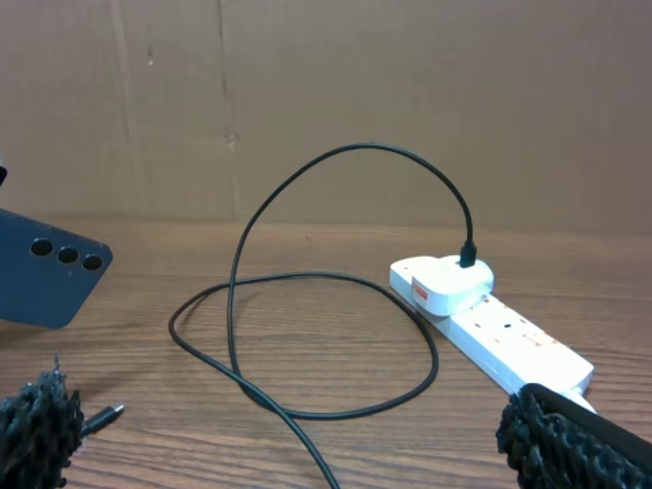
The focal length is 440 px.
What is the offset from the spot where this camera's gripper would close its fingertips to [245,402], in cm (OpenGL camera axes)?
(-5.6, -8.6, -23.8)

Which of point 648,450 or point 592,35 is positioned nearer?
point 648,450

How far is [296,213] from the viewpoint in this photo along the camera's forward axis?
0.638 m

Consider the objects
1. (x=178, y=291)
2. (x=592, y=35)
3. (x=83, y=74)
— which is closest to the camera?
(x=178, y=291)

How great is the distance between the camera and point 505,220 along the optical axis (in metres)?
0.623

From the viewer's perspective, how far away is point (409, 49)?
1.771 ft

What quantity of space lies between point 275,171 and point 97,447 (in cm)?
41.1

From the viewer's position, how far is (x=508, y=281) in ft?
1.634

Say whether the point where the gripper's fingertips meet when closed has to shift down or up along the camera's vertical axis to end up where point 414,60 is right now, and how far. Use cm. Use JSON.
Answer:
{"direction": "up", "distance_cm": 26.0}

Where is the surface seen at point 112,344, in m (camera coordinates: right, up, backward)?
(-0.195, -0.091, -0.391)

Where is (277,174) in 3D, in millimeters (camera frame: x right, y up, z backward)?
(-68, 98, -615)

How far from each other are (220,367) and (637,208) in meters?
0.580

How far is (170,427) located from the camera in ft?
1.017

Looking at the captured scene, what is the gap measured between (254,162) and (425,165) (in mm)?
308

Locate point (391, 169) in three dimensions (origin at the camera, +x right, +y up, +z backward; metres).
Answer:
(0.088, 0.102, -0.603)

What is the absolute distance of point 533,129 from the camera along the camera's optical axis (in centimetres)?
57.0

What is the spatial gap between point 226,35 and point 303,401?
0.449 metres

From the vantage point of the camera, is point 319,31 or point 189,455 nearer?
point 189,455

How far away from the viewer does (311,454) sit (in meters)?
0.275

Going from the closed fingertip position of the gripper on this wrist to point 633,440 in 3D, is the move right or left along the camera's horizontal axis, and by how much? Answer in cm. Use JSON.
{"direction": "right", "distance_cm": 5.3}

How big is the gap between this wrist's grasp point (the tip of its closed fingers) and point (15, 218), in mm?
237

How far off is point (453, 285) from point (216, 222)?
0.382 metres

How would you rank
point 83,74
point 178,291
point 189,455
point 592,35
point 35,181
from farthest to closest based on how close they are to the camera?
point 35,181 → point 83,74 → point 592,35 → point 178,291 → point 189,455

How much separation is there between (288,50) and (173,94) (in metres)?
0.166

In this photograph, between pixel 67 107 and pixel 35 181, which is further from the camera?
pixel 35 181

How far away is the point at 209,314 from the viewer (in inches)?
17.11

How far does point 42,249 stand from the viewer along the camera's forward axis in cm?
25.9
